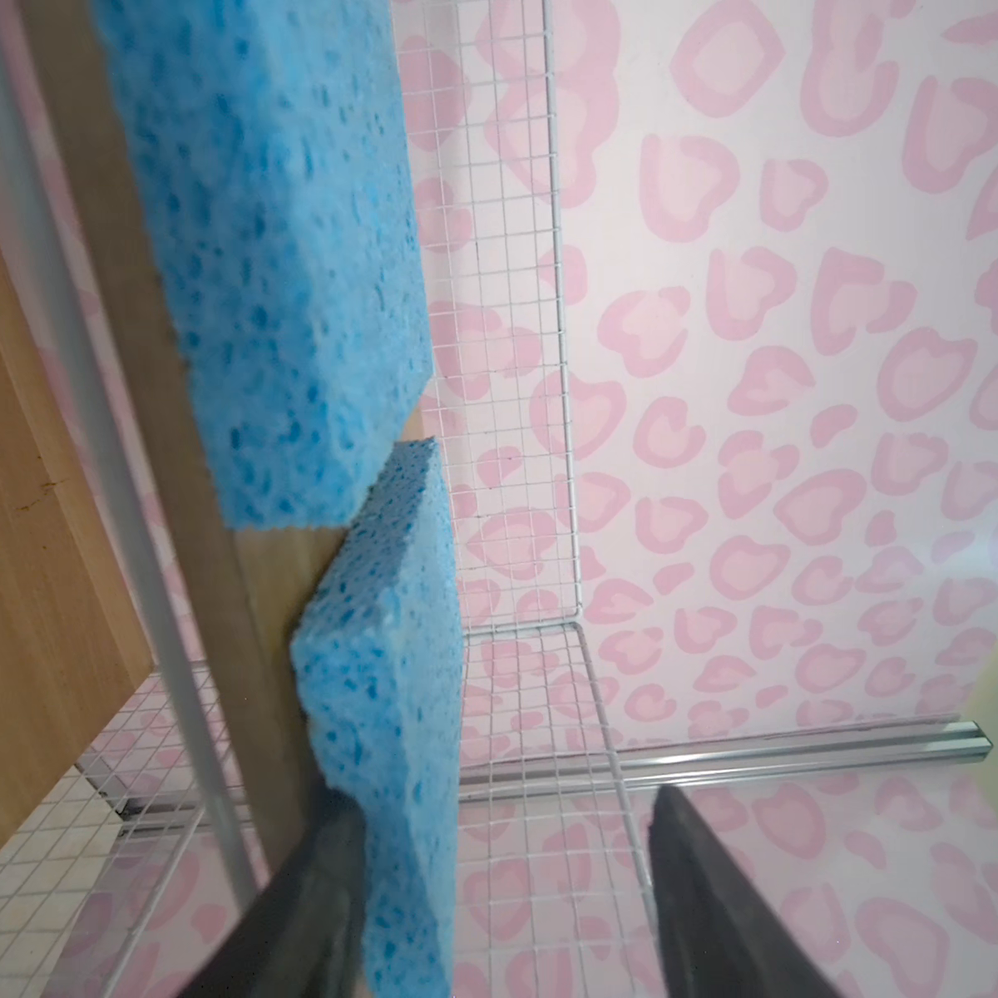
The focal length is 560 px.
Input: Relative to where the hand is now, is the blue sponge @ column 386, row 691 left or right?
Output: Left.
